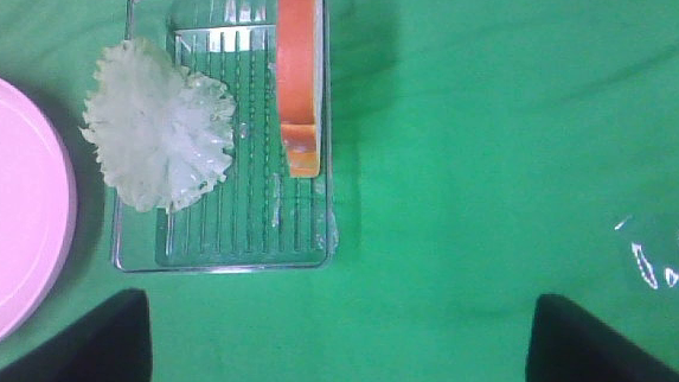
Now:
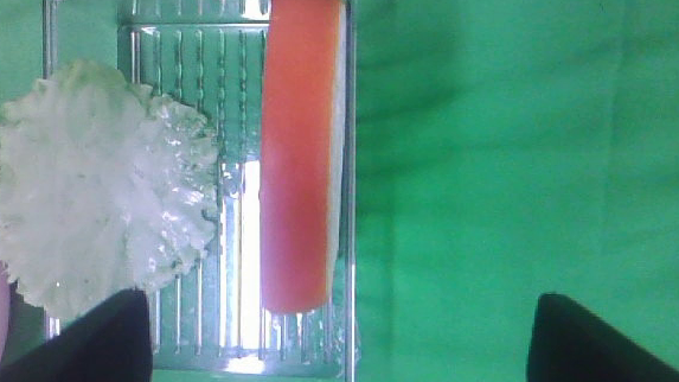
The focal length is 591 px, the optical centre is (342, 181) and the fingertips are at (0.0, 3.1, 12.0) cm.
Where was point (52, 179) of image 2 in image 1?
[126, 106]
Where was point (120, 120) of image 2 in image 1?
[167, 86]
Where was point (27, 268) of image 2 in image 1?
[108, 157]
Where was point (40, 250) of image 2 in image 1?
[116, 149]
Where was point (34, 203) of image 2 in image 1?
[115, 116]
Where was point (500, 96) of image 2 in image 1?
[427, 61]
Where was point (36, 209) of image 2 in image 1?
[116, 120]
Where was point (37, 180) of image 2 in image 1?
[118, 102]
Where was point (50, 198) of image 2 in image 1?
[124, 118]
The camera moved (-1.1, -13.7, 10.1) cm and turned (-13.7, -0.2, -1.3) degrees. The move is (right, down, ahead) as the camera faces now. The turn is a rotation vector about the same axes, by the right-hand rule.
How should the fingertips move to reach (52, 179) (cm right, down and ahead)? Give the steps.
Same point in image 1: (126, 106)
Lens distortion: small
With the camera's turn undone = (126, 106) rotated by (13.7, 0.2, 1.3) degrees = (118, -50)
Shift in y = -50 - 179 = -229 px
Pixels from centre = -50 - 181 = -231 px
Depth = (focal length * move down - pixels from centre * move ahead) / shift = (591 * (-13.7) - (-231) * 10.1) / (-229) = (-8096.7 - (-2333.1)) / (-229) = -5763.6 / (-229) = 25.2 cm
Right of the camera: about -12.2 cm
Down from the camera: about -0.1 cm
From the fingertips = (right, down, depth) - fingertips = (-12.2, -0.1, 25.2) - (0.0, 3.1, 12.0) = (-12.2, -3.2, 13.2) cm
Between the fingers? no
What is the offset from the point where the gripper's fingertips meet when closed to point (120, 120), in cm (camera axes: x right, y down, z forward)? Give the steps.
Same point in image 1: (167, 86)
Lens distortion: small
With the camera's turn undone = (167, 86) rotated by (13.7, 0.2, 1.3) degrees = (161, -72)
Shift in y = -72 - 120 = -192 px
Pixels from centre = -72 - 181 = -253 px
Depth = (focal length * move down - pixels from centre * move ahead) / shift = (591 * (-13.7) - (-253) * 10.1) / (-192) = (-8096.7 - (-2555.3)) / (-192) = -5541.4 / (-192) = 28.9 cm
Right of the camera = (x - centre x) * depth / focal length = (120 - 342) * 28.9 / 591 = -10.9 cm
Down from the camera = (y - centre y) * depth / focal length = (120 - 181) * 28.9 / 591 = -3.0 cm
From the fingertips = (right, down, depth) - fingertips = (-10.9, -3.0, 28.9) - (0.0, 3.1, 12.0) = (-10.9, -6.1, 16.9) cm
Between the fingers? no
